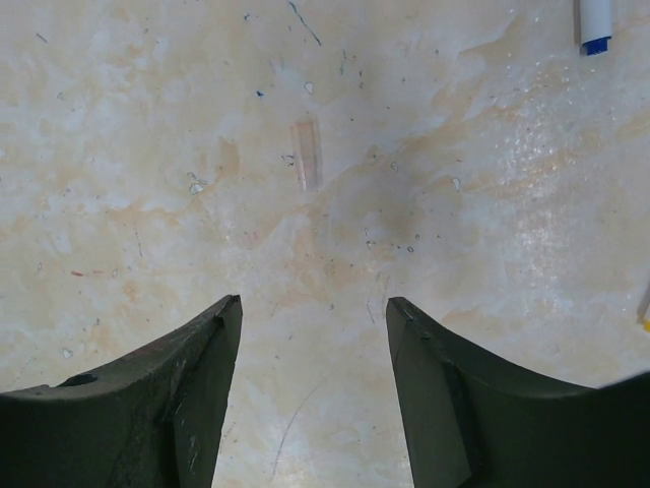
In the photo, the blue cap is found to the right of the gripper.
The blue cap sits 0.157m from the camera.
